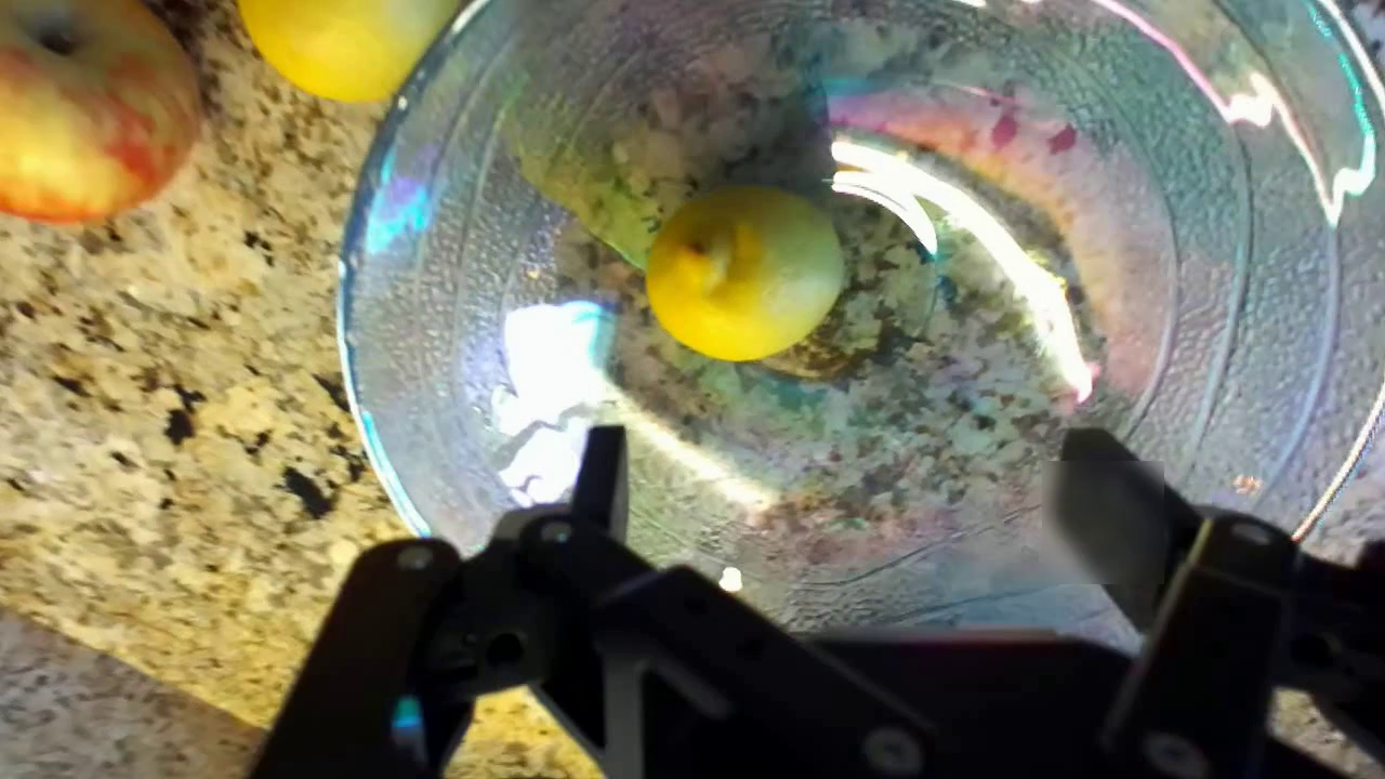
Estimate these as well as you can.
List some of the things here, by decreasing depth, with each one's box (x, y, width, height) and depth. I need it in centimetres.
- clear glass bowl: [340, 0, 1045, 631]; 25.6 cm
- yellow lemon: [646, 186, 199, 175]; 25.4 cm
- red yellow apple: [0, 0, 200, 222]; 24.0 cm
- yellow lemon: [239, 0, 220, 102]; 23.7 cm

